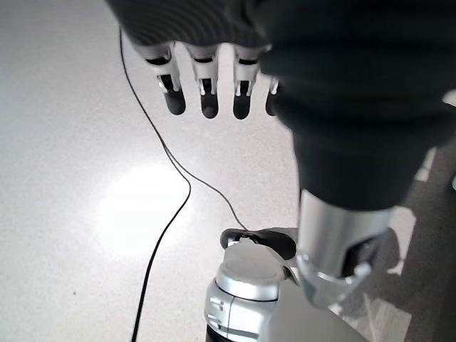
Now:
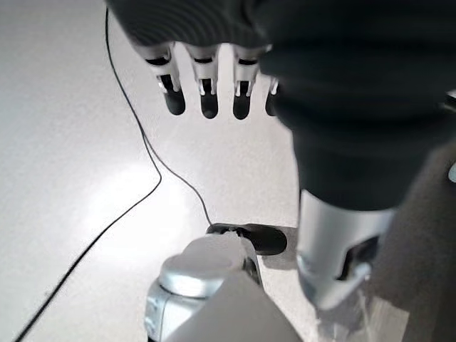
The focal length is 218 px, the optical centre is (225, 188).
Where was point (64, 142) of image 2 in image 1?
[86, 153]
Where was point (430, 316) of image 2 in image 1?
[431, 318]
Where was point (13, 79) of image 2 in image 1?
[35, 92]
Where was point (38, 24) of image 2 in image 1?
[56, 38]
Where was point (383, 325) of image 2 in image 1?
[387, 326]
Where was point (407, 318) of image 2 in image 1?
[409, 319]
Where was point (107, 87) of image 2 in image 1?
[125, 101]
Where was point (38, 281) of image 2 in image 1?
[67, 283]
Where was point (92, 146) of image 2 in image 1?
[113, 157]
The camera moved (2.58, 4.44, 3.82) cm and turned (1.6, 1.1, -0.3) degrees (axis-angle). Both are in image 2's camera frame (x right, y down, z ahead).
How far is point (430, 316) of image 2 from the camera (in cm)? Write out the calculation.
Match in image 1: (431, 318)
Lens distortion: small
Without the rotation = (431, 318) rotated by (-1.6, -1.1, 0.3) degrees = (426, 325)
Disparity in y = 325 - 316 = 9 px, too small to triangulate
Depth by eye ≈ 52.2 cm
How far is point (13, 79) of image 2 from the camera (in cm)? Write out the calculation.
Match in image 1: (35, 92)
Lens distortion: small
Without the rotation = (35, 92) rotated by (-1.6, -1.1, 0.3) degrees = (30, 97)
Disparity in y = 97 - 79 = 18 px
Pixels from centre = 97 - 188 = -91 px
Depth = (focal length × move down - pixels from centre × move ahead) / disparity = (218 × 4.44 - (-91) × 3.82) / 18 = (967.92 - (-347.62)) / 18 = 1315.54 / 18 = 73.1 cm
